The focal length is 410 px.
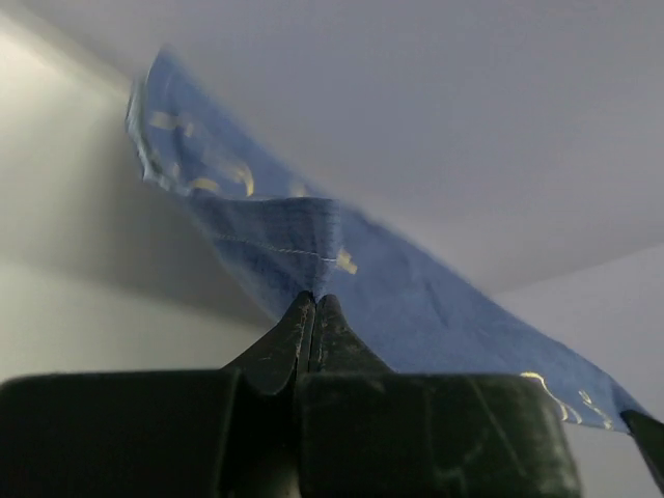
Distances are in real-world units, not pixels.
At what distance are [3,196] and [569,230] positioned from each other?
32.61 inches

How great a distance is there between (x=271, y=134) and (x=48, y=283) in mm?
330

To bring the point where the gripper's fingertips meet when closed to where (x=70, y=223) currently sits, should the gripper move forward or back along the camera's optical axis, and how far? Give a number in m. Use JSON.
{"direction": "forward", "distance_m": 0.212}

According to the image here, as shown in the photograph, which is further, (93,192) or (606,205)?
(606,205)

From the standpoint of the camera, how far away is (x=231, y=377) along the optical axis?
0.134 feet

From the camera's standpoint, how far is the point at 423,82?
489mm

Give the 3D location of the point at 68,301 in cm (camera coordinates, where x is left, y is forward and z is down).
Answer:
(22.3, 33.7, 3.9)

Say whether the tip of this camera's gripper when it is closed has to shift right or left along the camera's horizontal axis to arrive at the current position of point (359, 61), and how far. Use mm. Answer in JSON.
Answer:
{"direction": "right", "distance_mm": 34}

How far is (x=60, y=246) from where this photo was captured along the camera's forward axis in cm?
34.8

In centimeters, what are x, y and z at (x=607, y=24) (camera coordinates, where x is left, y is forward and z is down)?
(-29.0, 42.7, -24.5)

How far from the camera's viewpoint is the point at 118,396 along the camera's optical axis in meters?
0.03

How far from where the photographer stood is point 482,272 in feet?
2.90

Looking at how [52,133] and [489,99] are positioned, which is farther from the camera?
[489,99]

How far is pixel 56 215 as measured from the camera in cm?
35.6

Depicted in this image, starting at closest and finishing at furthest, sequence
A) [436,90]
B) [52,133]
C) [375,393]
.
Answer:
[375,393]
[52,133]
[436,90]

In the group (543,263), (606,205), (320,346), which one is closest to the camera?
(320,346)

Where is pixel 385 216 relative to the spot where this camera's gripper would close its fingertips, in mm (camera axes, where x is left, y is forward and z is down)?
(-94, 565, -84)

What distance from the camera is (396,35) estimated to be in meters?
0.44

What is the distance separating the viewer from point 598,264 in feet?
2.80

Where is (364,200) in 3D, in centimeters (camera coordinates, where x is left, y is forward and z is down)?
(-4.9, 67.8, -9.0)

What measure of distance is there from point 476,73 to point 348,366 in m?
0.49

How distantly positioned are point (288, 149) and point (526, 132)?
1.088 ft

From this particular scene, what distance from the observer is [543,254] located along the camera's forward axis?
82.5 centimetres

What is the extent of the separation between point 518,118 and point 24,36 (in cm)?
57.1

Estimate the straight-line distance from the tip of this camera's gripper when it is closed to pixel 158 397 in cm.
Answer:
11.7

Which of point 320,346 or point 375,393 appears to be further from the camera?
point 320,346

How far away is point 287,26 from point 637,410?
1.813 feet
